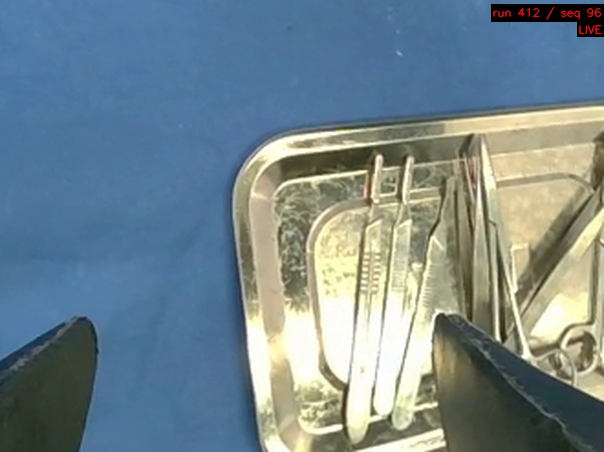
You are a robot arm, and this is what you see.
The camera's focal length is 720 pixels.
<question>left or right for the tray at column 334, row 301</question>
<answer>right</answer>
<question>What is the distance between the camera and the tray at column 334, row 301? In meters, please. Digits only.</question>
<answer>0.339</answer>
